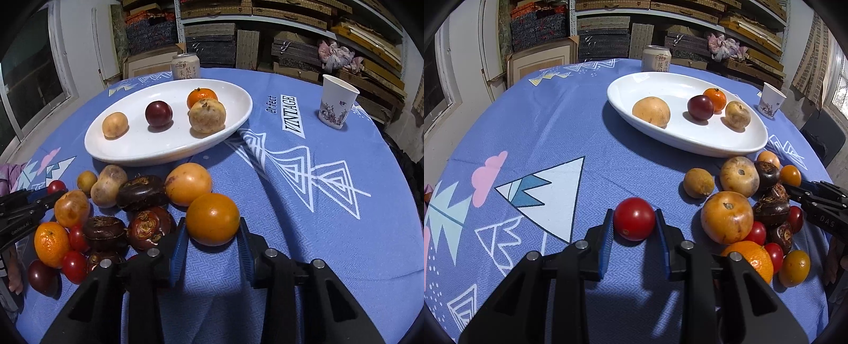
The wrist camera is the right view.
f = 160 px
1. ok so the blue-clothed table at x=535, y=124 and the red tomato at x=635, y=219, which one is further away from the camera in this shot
the blue-clothed table
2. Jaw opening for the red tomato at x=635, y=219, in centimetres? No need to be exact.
3 centimeters
